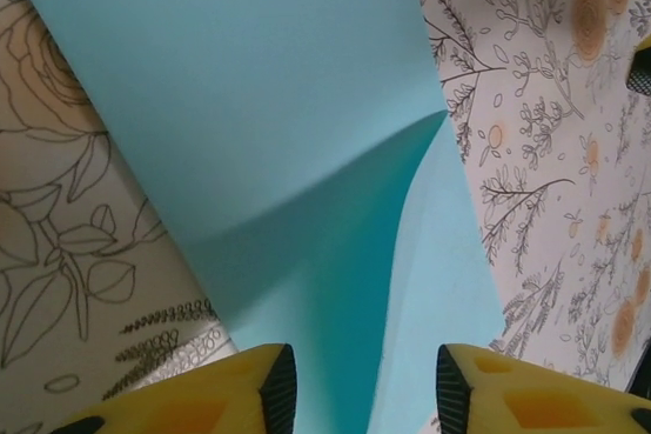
What is the separation between the fingertips and the paper at 272,91? -> 7 centimetres
